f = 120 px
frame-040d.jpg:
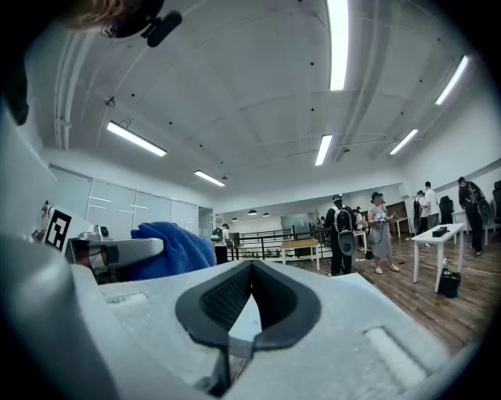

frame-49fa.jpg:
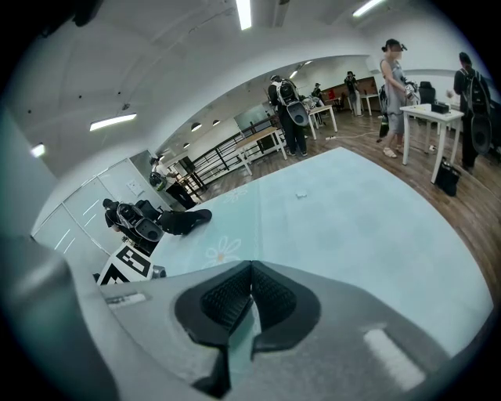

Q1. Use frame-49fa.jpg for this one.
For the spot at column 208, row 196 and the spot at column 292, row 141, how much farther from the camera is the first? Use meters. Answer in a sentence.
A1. The range offset of the spot at column 208, row 196 beyond the spot at column 292, row 141 is 0.90 metres.

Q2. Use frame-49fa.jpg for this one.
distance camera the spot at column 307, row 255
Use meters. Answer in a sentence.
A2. The estimated depth of the spot at column 307, row 255 from the camera is 0.23 metres.

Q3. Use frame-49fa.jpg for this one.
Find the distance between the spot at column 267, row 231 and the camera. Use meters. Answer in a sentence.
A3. The camera is separated from the spot at column 267, row 231 by 0.34 metres.

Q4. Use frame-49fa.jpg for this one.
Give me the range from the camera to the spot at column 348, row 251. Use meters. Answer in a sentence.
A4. The distance from the camera to the spot at column 348, row 251 is 0.19 metres.

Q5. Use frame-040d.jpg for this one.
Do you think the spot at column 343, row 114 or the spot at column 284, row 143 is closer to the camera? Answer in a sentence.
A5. Between the spot at column 284, row 143 and the spot at column 343, row 114, the nearer to the camera turns out to be the spot at column 343, row 114.

